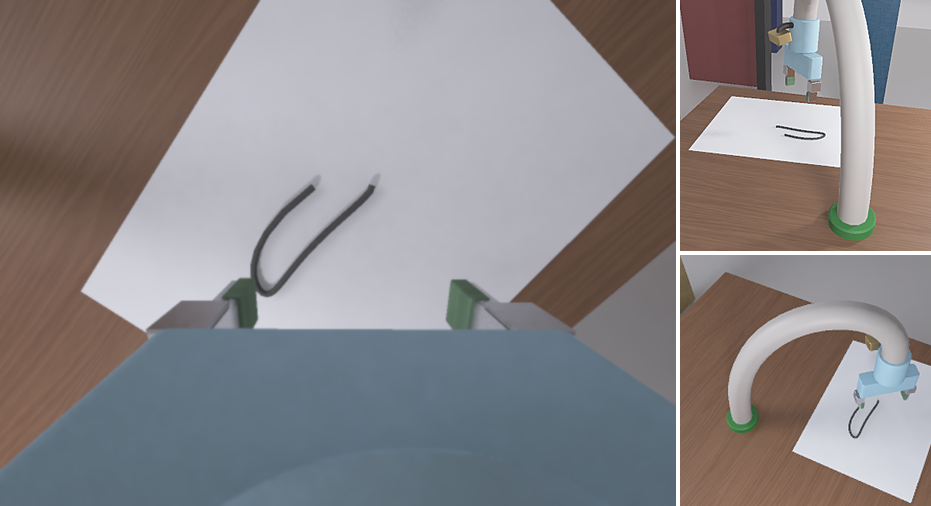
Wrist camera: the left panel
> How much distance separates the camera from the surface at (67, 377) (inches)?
~11.5 in
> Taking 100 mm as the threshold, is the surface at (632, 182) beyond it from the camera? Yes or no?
yes
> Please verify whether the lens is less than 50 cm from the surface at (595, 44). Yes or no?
yes
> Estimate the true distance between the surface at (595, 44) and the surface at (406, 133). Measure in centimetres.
~15.9 cm
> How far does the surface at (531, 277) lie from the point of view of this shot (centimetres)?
~26.6 cm
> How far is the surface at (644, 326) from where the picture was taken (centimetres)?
~98.6 cm
